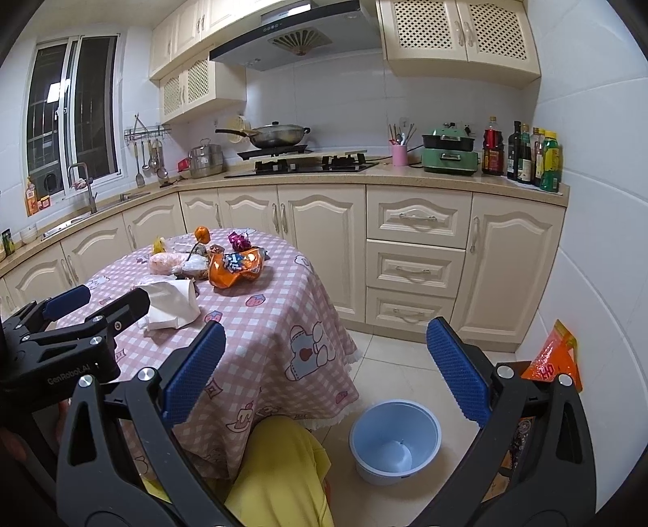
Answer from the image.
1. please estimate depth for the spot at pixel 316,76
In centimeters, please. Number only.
131.4
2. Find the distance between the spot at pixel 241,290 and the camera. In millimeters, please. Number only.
371
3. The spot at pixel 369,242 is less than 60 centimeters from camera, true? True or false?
false
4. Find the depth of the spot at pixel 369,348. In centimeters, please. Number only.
113.6
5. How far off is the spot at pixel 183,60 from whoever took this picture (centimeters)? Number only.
125.1
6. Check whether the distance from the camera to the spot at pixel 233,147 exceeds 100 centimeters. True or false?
true
